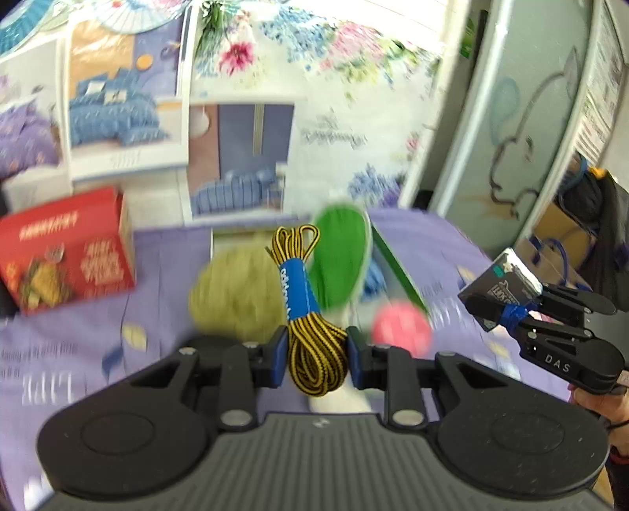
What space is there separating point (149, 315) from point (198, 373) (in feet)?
1.12

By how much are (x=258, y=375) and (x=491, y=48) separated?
0.79m

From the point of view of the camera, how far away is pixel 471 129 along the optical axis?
61.5cm

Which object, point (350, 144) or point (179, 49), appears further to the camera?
point (350, 144)

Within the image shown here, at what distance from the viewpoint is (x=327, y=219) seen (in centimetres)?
40.8

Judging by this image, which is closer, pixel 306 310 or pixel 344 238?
pixel 306 310

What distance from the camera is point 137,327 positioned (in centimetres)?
33.3

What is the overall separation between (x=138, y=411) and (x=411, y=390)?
0.07m

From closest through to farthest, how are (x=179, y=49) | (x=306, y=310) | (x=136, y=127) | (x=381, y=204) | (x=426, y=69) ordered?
(x=306, y=310) → (x=179, y=49) → (x=136, y=127) → (x=426, y=69) → (x=381, y=204)

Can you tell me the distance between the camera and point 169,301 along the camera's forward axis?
38.1 cm

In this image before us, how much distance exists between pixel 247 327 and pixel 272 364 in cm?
17.7

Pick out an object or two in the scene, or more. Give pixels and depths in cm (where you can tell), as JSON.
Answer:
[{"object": "olive bath sponge", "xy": [236, 295], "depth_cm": 27.1}, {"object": "green mitt", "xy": [342, 260], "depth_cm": 37.3}, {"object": "pink jar lid", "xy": [401, 330], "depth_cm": 27.7}, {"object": "green box", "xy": [397, 271], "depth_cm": 44.8}, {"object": "red cracker box", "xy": [67, 260]}, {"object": "purple flowered tablecloth", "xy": [79, 346], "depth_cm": 28.0}]

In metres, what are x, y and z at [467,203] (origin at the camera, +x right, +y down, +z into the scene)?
(0.443, -0.179, 0.821)

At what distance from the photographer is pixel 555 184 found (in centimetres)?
102.2

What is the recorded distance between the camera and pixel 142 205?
0.43 m

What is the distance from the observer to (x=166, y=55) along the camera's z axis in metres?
0.29

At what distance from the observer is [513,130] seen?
2.344 feet

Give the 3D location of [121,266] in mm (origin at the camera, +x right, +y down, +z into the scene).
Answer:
(-291, 8, 347)
